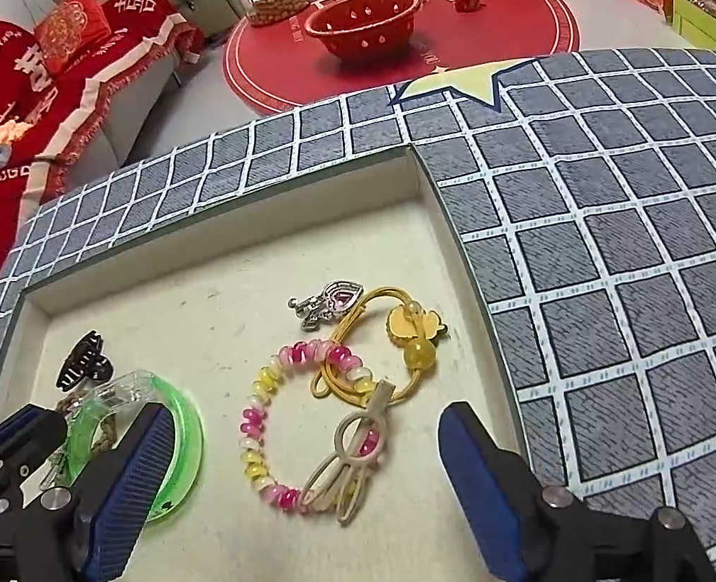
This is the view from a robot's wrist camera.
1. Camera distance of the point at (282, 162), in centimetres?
30 centimetres
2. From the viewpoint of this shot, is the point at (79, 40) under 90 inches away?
Yes
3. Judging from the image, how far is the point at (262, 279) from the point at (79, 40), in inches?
78 inches
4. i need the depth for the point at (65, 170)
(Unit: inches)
37 inches
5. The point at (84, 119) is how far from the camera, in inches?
42 inches
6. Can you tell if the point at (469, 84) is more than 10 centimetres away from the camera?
Yes
